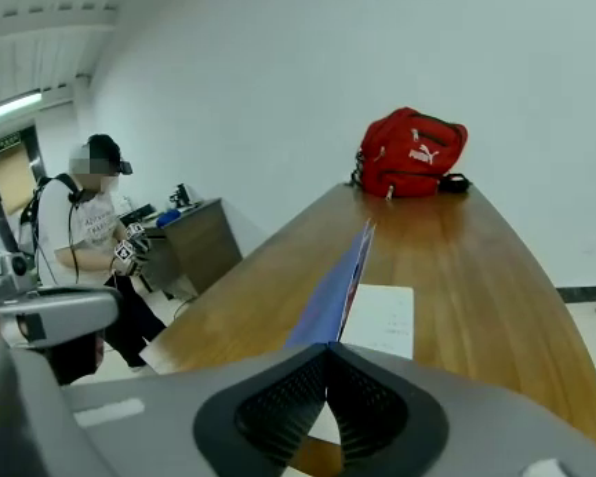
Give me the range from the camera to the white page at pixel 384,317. 23.8 cm, roughly.
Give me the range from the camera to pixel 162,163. Its depth is about 168.3 cm.
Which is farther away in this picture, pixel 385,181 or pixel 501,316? I think pixel 385,181.
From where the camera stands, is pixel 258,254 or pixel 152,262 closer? That's pixel 258,254.
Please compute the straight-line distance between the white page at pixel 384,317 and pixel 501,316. approx 15.0 cm
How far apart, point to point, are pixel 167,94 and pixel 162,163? It comes to 59.6 cm.
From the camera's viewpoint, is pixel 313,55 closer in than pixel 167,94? yes
